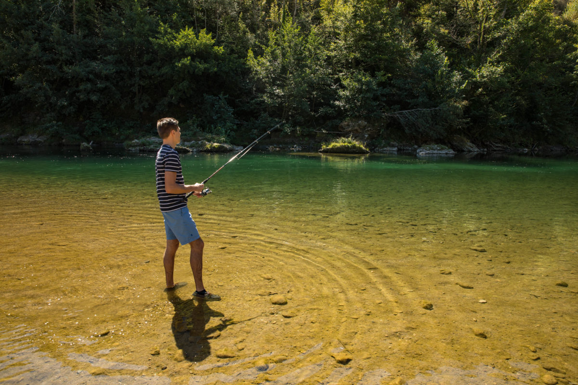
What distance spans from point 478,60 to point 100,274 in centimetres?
3825

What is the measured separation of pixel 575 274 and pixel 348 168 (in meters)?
12.3

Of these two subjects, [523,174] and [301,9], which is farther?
[301,9]

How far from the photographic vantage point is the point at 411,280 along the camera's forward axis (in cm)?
417

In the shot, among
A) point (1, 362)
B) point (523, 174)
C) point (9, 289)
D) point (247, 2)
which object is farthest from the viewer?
point (247, 2)

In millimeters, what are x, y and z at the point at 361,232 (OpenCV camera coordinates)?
(1229, 682, 6023)

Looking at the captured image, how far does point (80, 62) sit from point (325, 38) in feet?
74.3

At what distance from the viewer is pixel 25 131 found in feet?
102

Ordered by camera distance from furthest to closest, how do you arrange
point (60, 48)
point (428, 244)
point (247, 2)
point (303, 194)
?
1. point (247, 2)
2. point (60, 48)
3. point (303, 194)
4. point (428, 244)

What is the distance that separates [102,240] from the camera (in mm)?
5438

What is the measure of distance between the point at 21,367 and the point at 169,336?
101 centimetres

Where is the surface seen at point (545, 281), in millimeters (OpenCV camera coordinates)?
(3056, 1057, 4227)

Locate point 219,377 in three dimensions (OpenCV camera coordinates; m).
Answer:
(-0.49, 1.30, 2.50)

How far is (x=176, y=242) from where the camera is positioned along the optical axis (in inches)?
151

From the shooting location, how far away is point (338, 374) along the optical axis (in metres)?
2.56

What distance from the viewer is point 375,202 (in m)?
8.66

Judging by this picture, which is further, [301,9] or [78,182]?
[301,9]

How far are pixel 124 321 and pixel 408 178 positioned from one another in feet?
38.8

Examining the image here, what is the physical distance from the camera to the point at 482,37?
34.8 metres

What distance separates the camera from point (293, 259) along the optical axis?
187 inches

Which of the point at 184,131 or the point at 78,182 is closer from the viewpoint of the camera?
the point at 78,182

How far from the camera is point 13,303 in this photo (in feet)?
11.3

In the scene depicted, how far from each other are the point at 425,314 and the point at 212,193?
23.1 feet
